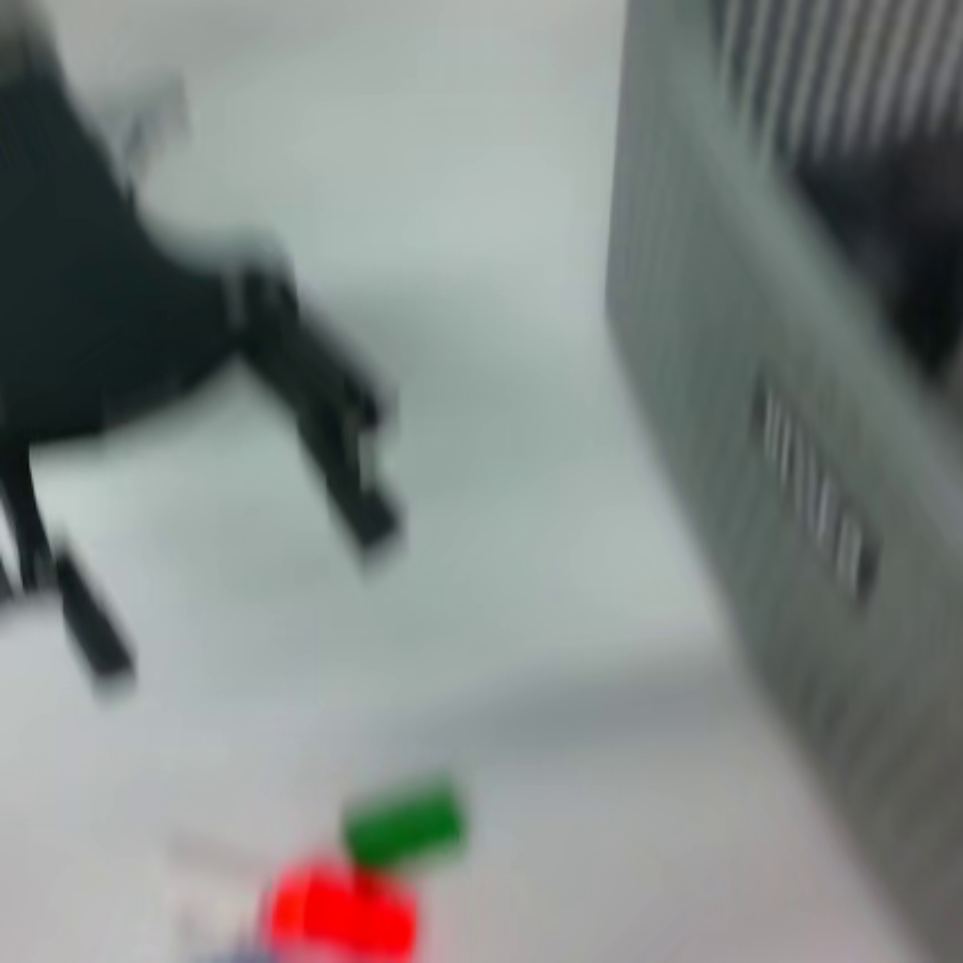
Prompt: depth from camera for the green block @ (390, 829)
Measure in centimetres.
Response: About 37.4 centimetres.

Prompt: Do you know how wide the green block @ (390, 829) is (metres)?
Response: About 0.018 metres.

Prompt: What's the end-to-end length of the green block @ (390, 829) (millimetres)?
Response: About 33 millimetres.

